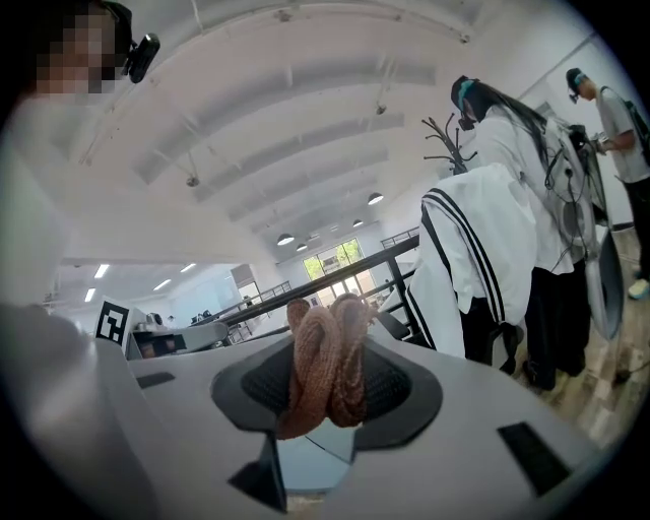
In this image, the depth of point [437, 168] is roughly 295 cm.
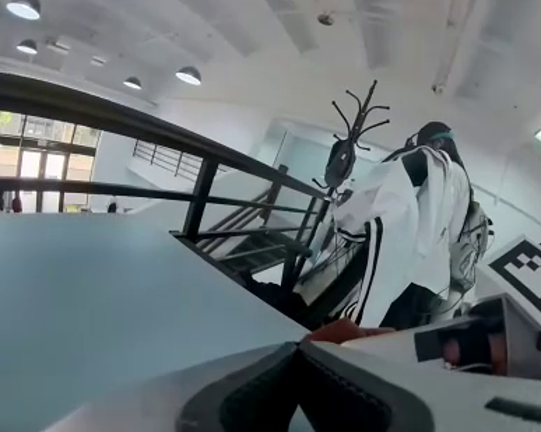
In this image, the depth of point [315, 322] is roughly 42 cm.
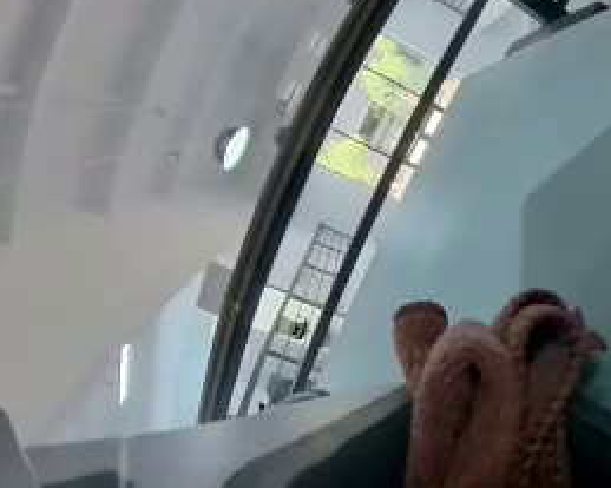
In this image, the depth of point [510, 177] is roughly 22 cm.
